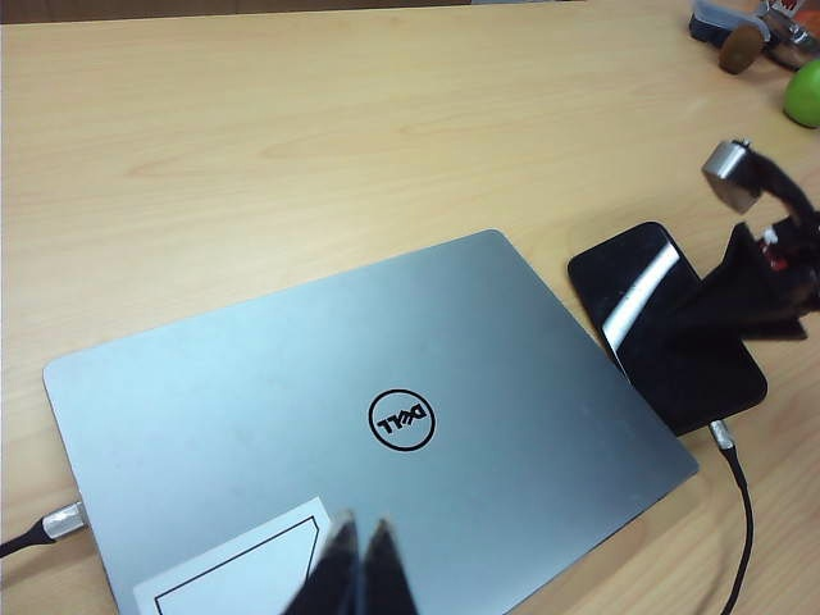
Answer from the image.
From the fingertips, the distance to the silver laptop @ [386, 410] comes to 25 cm.
To center on the black phone @ [660, 327], the arm must translate right.
Ignoring sideways offset, the black phone @ [660, 327] is ahead of the fingertips along the gripper's pointing direction by 31 cm.
